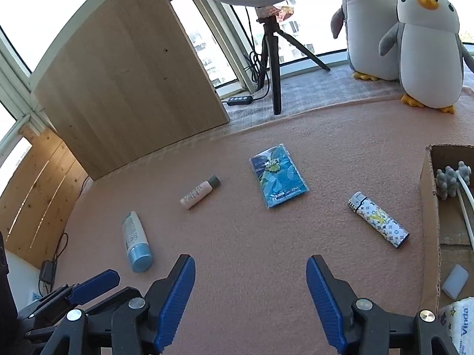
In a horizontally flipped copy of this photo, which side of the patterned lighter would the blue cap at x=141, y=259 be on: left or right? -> Right.
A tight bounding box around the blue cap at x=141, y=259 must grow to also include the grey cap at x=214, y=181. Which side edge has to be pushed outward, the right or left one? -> Right.
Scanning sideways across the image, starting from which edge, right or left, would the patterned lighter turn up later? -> Left.
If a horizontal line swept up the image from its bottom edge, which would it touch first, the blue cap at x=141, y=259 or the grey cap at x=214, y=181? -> The blue cap.
